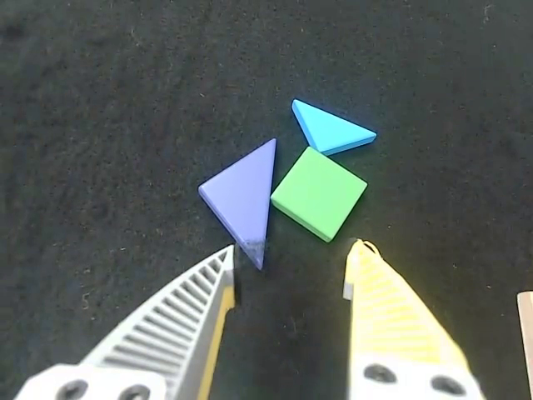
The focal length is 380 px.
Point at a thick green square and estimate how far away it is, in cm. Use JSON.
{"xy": [318, 192], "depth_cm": 18.0}
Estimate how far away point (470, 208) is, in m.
0.193
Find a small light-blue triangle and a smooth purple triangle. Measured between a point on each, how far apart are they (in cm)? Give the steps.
Small light-blue triangle: pixel (332, 132), depth ~ 19.4 cm
Smooth purple triangle: pixel (241, 197), depth ~ 17.6 cm
Offset across the image ~ 5.7 cm
Depth offset = 19.4 - 17.6 = 1.8 cm
Distance = sqrt(offset across the image**2 + depth offset**2) = sqrt(5.7**2 + 1.8**2) = 6.0 cm
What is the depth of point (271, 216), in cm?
18.3
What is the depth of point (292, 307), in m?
0.169
